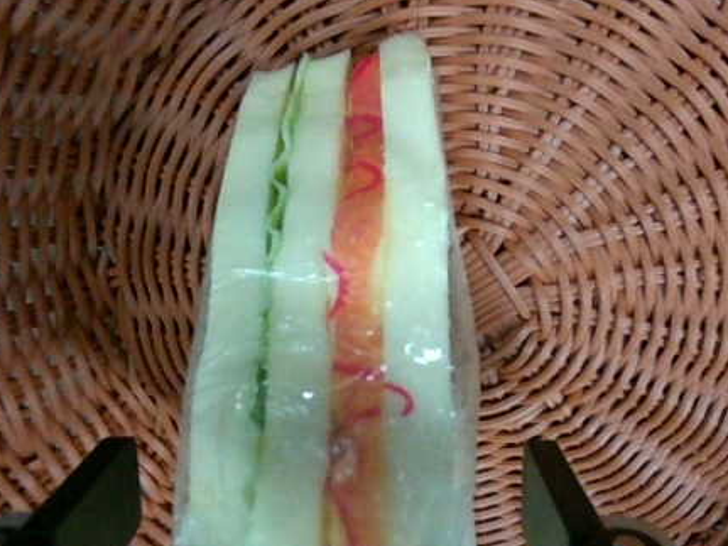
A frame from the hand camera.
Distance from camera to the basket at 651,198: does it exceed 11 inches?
no
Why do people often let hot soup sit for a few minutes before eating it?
They let it cool a little so it doesn't burn their mouth.
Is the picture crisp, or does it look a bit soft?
It looks a bit soft and grainy, with some bright glare on the clear wrapping.
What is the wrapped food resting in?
A woven basket
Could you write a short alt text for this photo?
A clear-wrapped sandwich with green and orange-red layers lies in a brown woven basket, with dark gripper tips at the lower edges.
